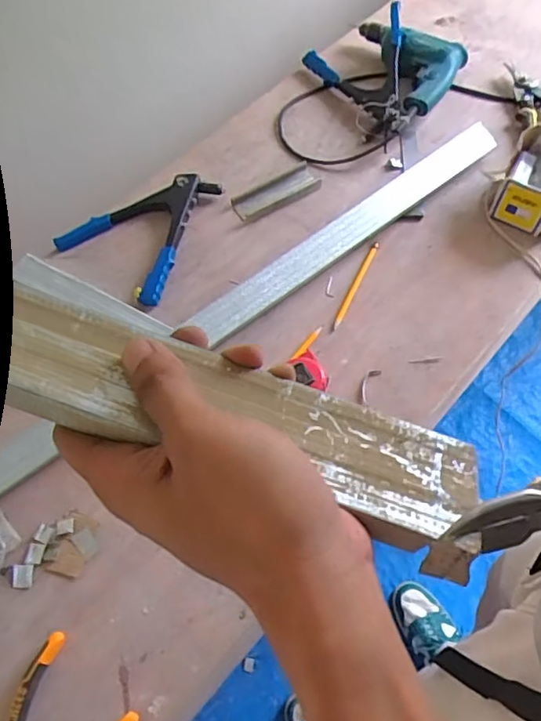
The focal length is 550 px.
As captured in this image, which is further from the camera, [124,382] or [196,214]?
[196,214]

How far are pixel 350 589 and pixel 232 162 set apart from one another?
2.974ft

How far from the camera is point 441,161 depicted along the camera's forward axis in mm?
898

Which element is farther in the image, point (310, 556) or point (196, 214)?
point (196, 214)

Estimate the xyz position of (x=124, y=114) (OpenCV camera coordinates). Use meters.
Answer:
(-0.405, -0.683, 1.530)

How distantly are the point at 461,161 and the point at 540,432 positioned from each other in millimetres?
852

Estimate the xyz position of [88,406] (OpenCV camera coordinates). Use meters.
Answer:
(-0.069, 0.017, 0.211)

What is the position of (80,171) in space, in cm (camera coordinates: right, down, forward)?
(-55.5, -55.2, 161.2)

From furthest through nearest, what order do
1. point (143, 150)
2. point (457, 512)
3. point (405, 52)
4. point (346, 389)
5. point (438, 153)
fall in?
point (143, 150) → point (405, 52) → point (438, 153) → point (346, 389) → point (457, 512)

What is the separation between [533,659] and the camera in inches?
17.63

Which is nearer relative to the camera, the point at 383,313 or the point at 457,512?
the point at 457,512

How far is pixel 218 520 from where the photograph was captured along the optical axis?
17.6cm

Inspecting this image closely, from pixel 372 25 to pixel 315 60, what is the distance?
15.0cm

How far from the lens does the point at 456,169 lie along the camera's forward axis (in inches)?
35.77

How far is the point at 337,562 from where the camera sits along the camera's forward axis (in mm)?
175

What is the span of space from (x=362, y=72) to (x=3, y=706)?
1156 millimetres

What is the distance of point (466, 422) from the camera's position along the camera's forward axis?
1483 millimetres

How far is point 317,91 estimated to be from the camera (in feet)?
3.44

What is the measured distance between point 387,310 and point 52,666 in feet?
2.01

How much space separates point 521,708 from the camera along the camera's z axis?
40.9 cm

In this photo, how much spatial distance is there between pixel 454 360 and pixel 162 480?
645 millimetres

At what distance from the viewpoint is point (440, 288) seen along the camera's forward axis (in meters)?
0.82

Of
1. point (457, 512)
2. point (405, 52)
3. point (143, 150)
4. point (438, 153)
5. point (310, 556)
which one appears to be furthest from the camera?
point (143, 150)
